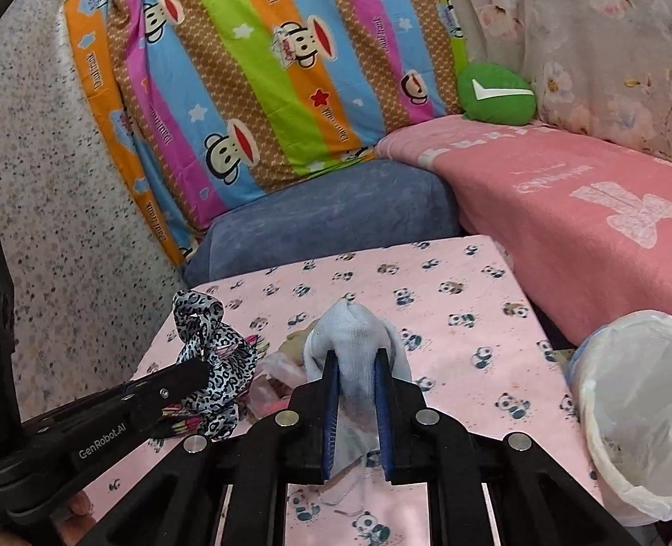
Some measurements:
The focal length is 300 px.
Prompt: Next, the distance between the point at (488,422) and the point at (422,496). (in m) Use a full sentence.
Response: The segment joining the point at (488,422) and the point at (422,496) has a length of 0.097 m.

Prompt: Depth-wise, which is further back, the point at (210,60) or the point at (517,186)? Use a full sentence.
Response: In terms of distance to the camera, between the point at (210,60) and the point at (517,186) the larger belongs to the point at (210,60).

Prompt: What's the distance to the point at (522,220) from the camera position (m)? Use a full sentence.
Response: The camera sees the point at (522,220) at a depth of 0.525 m.

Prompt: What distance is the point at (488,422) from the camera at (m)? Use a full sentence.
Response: The scene depth at the point at (488,422) is 0.239 m.

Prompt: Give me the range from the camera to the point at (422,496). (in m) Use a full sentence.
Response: From the lens, the point at (422,496) is about 0.202 m away.

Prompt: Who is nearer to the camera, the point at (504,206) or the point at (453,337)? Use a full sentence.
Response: Weighing the point at (504,206) against the point at (453,337) for camera distance, the nearer is the point at (453,337).

